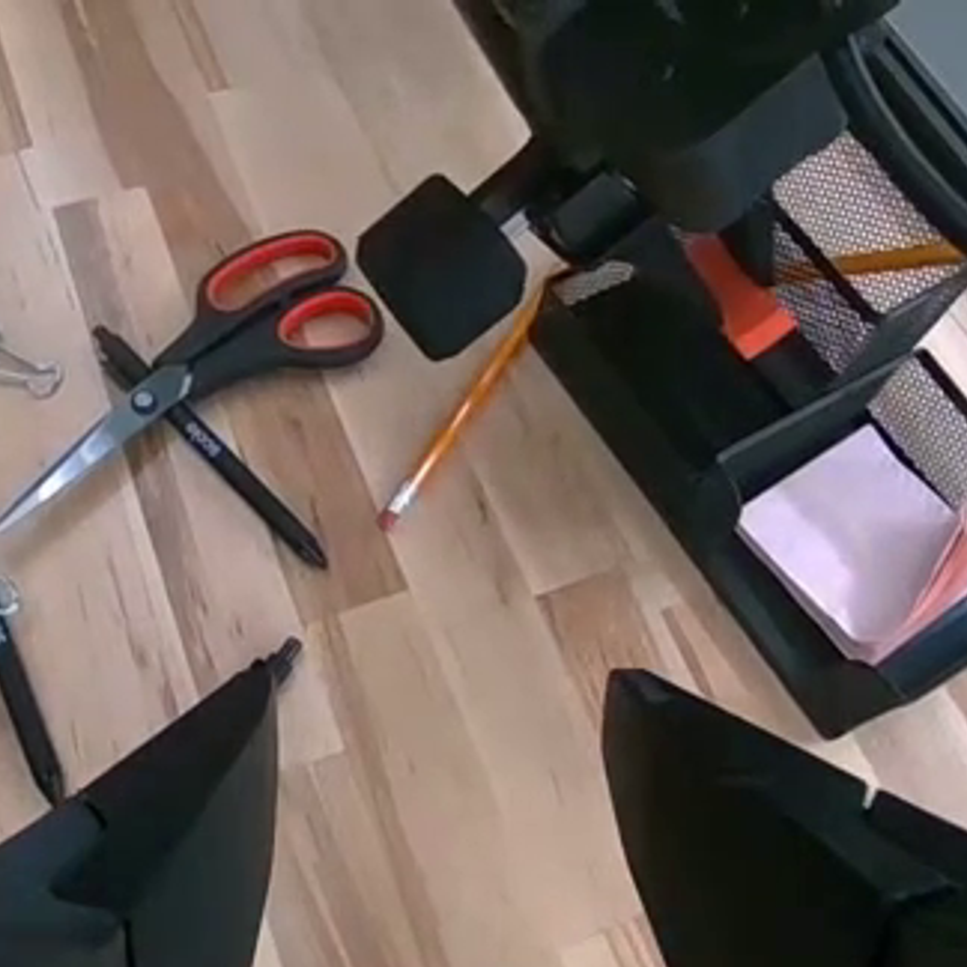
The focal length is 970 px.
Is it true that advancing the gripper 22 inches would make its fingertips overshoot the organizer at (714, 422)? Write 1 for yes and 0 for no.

1

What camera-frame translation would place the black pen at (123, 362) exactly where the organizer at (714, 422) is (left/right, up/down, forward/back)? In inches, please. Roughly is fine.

right: 9, down: 1, back: 1

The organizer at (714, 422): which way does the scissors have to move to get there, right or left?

right

